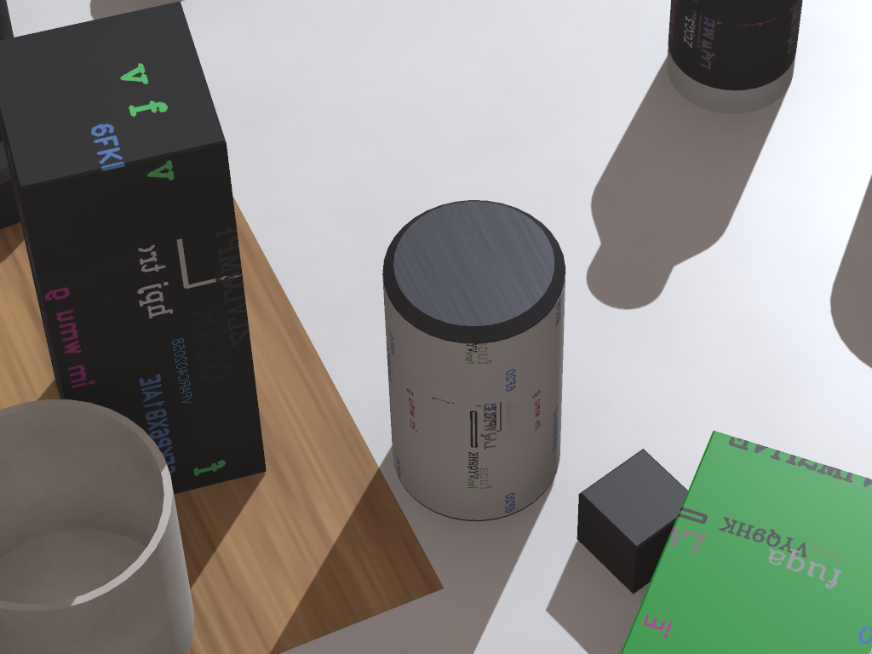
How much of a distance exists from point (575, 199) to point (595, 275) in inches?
1.66

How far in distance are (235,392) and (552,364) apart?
12.2cm

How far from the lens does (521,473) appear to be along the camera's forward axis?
102.1 centimetres

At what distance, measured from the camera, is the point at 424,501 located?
1.041 meters

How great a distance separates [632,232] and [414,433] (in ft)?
0.564

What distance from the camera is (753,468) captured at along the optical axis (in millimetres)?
950

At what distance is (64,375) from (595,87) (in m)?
0.316

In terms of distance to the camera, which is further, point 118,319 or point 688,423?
point 688,423

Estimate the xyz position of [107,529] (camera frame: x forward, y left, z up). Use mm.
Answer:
(1037, 127, -78)

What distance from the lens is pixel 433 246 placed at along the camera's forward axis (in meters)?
0.971

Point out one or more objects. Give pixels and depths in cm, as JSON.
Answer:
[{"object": "can", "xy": [475, 358], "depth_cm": 95.6}]

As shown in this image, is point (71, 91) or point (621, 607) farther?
point (621, 607)

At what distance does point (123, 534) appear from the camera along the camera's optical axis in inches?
40.82

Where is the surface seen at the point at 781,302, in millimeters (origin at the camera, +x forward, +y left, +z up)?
(1107, -142, 10)

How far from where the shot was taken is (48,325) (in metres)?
0.953

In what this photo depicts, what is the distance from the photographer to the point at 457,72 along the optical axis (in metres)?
1.190

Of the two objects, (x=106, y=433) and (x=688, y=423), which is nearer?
(x=106, y=433)

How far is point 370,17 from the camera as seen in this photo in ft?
3.975
